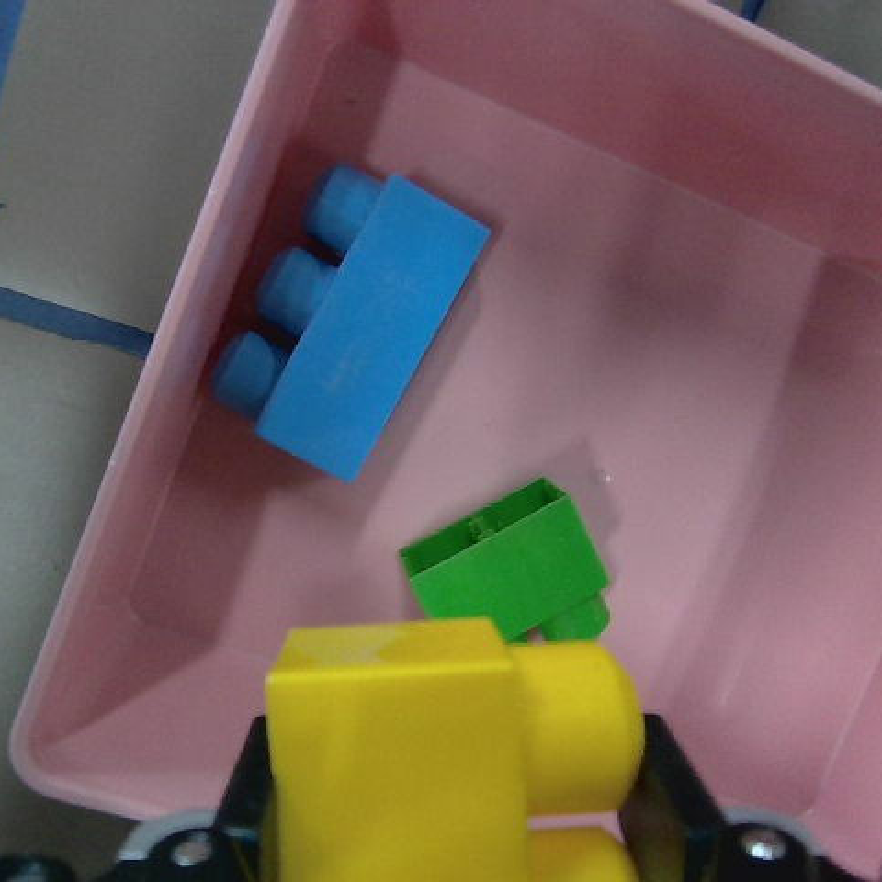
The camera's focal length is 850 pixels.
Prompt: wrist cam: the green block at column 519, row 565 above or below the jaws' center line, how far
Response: Estimate: 0.1 cm up.

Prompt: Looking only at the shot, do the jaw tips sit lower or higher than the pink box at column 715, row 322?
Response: In the shot, the jaw tips appear lower than the pink box at column 715, row 322.

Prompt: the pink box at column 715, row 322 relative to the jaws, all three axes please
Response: Shift 11.0 cm right, 8.6 cm up and 17.8 cm forward.

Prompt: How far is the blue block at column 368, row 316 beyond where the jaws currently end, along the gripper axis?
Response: Estimated 12.4 cm.

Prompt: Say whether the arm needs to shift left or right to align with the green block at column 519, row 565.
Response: That's right.

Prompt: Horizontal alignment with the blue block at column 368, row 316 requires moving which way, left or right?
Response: Left, that's it.

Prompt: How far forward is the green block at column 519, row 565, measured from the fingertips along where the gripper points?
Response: 13.7 cm.

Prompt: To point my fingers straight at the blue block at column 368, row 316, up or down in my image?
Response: Looks like up.

